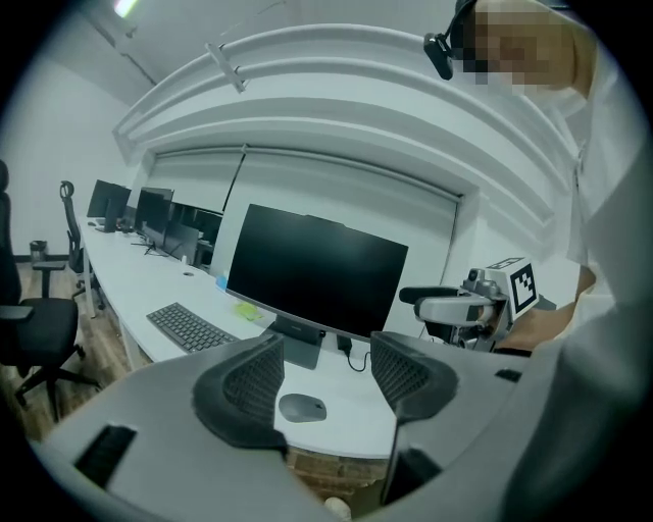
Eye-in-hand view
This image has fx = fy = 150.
Judging from the image, how far is the surface at (469, 295) from the surface at (348, 231)? Tell me briefly.
=> Estimated: 0.346 m.
How far does the surface at (469, 295) lie from the point of view of this shot? Tell me briefly.
=> Maybe 0.165 m.
Could you tell me how far apart the surface at (375, 298) and the surface at (381, 194) really are? Tell me briefly.
=> My estimate is 0.805 m.
Depth of the surface at (381, 194) from the viewer? Tell me briefly.
=> Close to 0.971 m.
